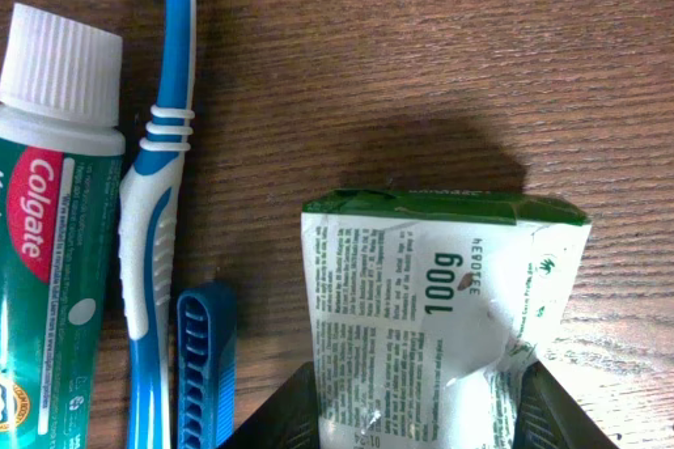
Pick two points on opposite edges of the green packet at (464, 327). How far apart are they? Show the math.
Physical size ≈ 4.4 cm
Opposite edges: (312, 326), (557, 328)
Size in pixels = sqrt((557 - 312)^2 + (328 - 326)^2) = 245 px
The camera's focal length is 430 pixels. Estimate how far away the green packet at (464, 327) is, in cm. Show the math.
Distance from the camera = focal length * physical size / size in pixels = 430 * 4.4 / 245 = 7.7 cm
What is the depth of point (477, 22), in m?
0.10
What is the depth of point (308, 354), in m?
0.11
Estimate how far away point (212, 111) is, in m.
0.10
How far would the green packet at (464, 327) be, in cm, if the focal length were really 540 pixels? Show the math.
Distance from the camera = focal length * physical size / size in pixels = 540 * 4.4 / 245 = 9.7 cm
